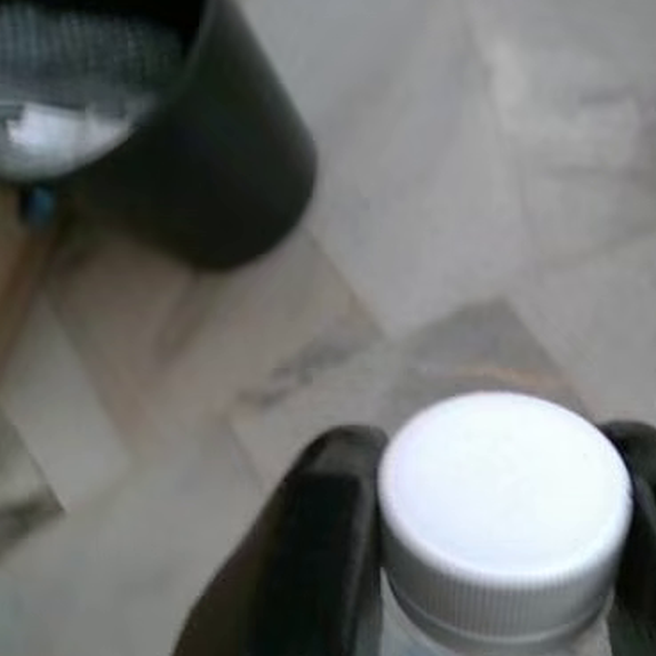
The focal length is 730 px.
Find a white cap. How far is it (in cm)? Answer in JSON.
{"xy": [504, 489], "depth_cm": 8.0}
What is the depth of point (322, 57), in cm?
89.4
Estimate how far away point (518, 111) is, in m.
0.816
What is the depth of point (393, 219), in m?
0.831
